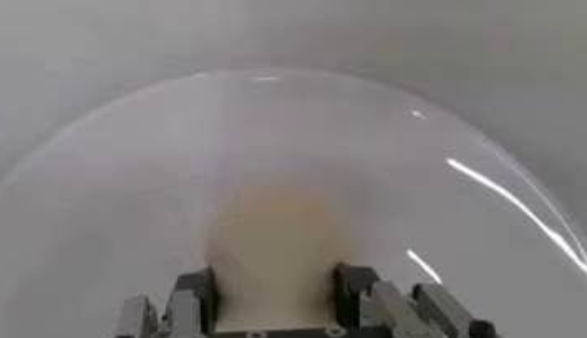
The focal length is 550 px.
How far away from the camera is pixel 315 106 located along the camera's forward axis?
245 millimetres

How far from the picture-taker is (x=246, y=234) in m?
0.229

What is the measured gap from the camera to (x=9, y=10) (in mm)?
247

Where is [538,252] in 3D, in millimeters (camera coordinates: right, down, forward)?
(109, 37, 254)

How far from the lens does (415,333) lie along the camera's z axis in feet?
0.526

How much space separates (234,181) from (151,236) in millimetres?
44

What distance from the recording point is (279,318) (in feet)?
0.728

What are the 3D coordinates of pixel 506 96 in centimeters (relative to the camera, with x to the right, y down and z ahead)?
(10.4, -3.6, 27.6)

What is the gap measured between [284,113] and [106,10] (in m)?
0.100

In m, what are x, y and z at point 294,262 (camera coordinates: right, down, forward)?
(0.000, 0.039, 0.229)

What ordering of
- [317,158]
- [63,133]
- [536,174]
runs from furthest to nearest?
[536,174] → [317,158] → [63,133]

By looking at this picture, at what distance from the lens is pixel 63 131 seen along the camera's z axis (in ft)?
0.739

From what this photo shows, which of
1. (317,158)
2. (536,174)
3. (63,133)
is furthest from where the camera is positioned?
(536,174)

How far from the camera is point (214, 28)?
10.25 inches

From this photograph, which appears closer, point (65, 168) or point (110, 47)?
point (65, 168)

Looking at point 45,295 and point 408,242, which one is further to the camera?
point 408,242

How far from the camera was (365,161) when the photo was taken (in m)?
0.251

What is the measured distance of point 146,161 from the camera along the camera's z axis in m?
0.235

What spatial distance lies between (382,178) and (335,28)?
7.7cm

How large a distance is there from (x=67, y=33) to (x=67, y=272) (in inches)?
4.39

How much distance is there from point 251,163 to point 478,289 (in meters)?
0.117

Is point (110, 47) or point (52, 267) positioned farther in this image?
point (110, 47)

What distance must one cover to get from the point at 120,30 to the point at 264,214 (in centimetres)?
11.3
